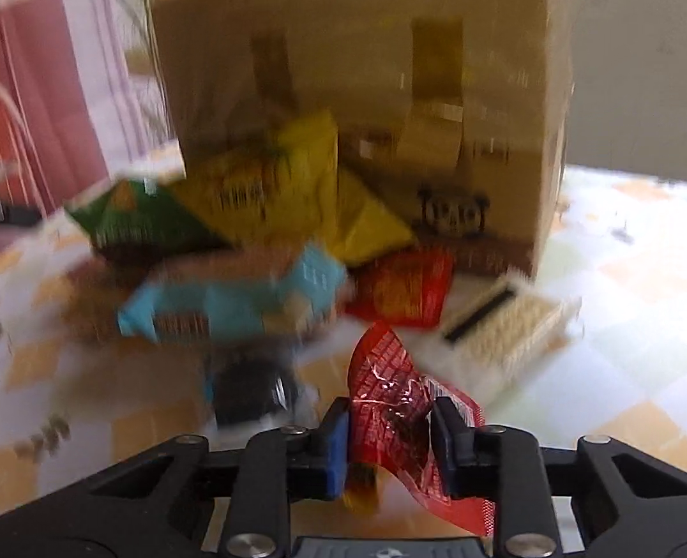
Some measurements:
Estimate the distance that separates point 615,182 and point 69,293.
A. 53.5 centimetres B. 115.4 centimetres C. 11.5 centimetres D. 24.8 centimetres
A
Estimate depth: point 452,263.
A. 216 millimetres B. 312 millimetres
B
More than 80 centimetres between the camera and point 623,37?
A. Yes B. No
A
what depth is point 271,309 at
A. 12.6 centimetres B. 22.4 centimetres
B
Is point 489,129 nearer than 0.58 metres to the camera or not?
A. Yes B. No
A
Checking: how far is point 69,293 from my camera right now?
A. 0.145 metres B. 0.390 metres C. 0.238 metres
B
